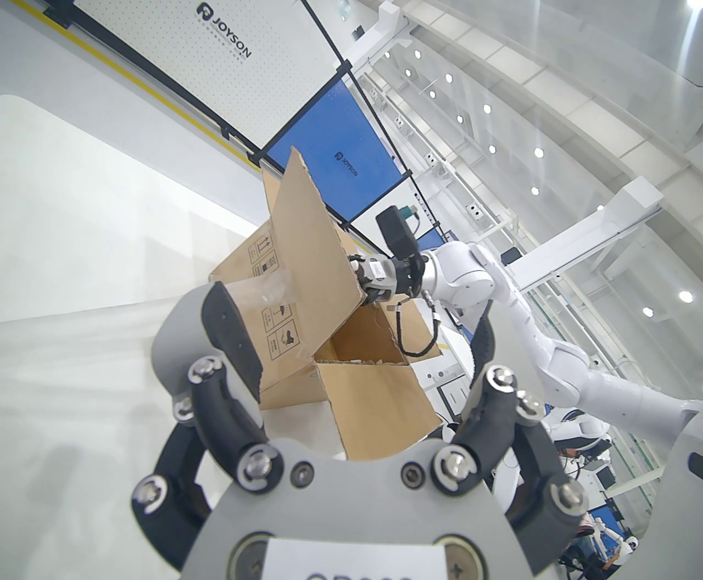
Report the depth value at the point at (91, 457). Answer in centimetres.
It's about 21.6 centimetres away.
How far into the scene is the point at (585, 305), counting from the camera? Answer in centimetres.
That's 603.7 centimetres.
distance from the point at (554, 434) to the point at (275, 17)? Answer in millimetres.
Roughly 3236 millimetres in a straight line.
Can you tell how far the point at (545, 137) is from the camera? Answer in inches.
The point at (545, 137) sits about 228.0 inches away.
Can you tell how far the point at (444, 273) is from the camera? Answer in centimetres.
42.8 centimetres or so.
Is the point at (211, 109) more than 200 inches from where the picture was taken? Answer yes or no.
no
